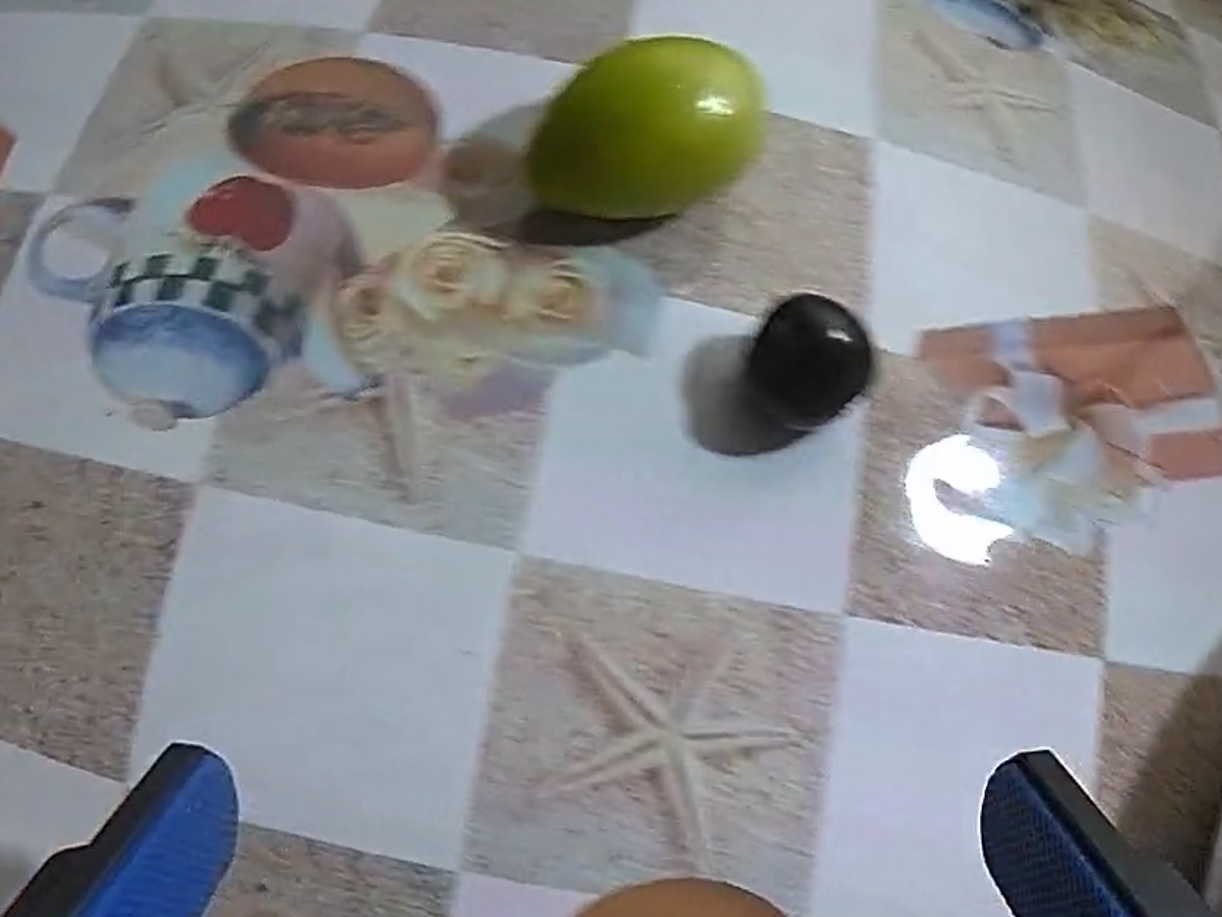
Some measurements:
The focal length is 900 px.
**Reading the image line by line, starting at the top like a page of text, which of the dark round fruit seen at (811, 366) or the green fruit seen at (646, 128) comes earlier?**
the green fruit

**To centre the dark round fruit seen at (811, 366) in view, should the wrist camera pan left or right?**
right

